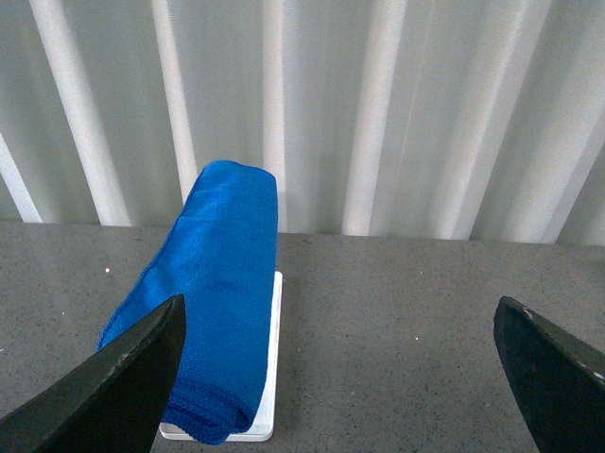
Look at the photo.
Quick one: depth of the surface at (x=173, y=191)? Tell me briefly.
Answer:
About 68.4 centimetres from the camera.
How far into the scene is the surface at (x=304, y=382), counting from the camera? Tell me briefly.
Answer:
41.7 centimetres from the camera.
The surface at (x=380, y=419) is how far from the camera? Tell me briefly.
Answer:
Approximately 38.3 centimetres.
